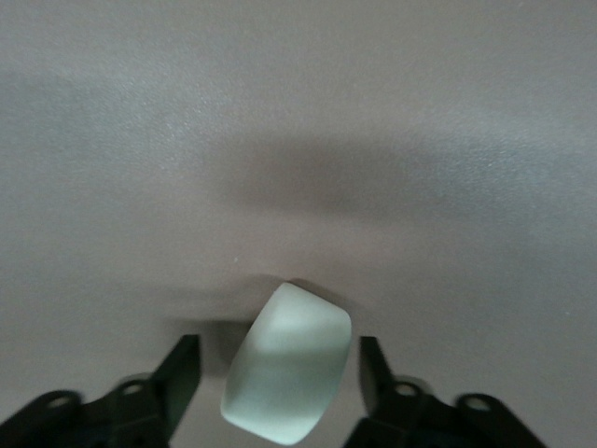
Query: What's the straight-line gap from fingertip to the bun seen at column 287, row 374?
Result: roughly 2.7 cm
